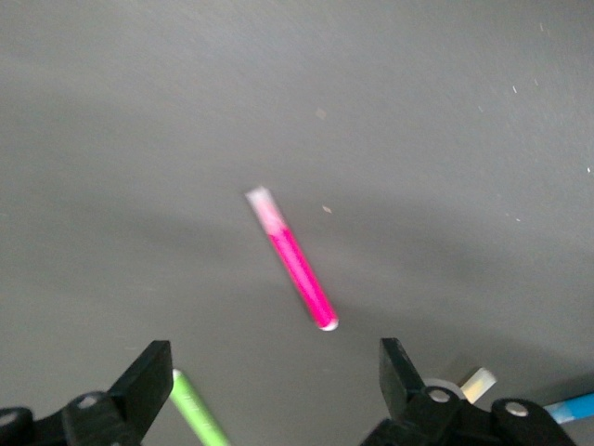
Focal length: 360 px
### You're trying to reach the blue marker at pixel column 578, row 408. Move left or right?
right

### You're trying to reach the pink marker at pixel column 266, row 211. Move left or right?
left

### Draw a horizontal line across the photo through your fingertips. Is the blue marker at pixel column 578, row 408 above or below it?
below

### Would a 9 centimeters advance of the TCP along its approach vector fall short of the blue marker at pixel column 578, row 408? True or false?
true

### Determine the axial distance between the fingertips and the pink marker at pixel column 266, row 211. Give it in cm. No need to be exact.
approximately 12 centimeters

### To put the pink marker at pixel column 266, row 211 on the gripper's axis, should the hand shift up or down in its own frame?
up

